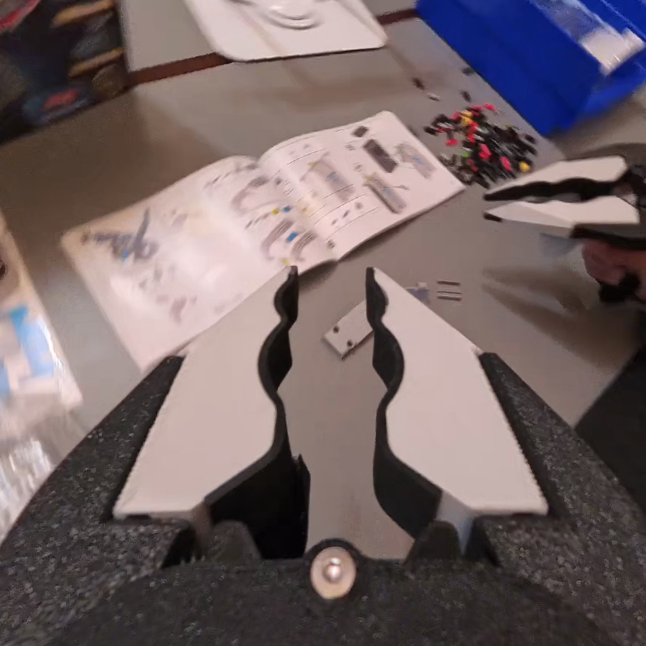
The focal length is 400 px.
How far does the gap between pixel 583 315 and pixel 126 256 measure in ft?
1.39

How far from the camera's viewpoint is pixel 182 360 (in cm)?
9.4

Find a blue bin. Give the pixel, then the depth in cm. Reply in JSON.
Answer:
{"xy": [545, 16], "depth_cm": 42.7}

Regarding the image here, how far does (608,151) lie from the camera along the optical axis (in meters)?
0.30

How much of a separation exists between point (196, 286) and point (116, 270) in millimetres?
60

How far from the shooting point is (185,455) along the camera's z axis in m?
0.07

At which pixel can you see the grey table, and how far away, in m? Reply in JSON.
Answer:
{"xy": [378, 79], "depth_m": 0.481}

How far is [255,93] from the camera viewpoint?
0.43 meters

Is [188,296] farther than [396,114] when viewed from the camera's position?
No

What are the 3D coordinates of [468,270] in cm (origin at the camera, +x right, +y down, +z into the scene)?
(14.4, -5.2, 39.1)

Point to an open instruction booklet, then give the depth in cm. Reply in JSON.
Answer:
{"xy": [274, 204], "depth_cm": 35.0}

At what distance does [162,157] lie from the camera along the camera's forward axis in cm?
36.9

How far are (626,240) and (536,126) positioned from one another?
1.011ft

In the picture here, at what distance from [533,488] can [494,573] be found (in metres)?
0.02

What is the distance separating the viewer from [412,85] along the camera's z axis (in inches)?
19.34

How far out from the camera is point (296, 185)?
1.225ft

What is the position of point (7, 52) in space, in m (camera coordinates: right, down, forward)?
(-0.221, -0.190, 0.288)

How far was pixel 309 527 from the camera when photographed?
0.894ft

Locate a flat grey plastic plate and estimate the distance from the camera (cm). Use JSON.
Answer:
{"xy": [347, 334], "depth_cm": 32.9}

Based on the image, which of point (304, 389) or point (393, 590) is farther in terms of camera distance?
point (304, 389)

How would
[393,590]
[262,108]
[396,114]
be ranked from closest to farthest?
1. [393,590]
2. [262,108]
3. [396,114]
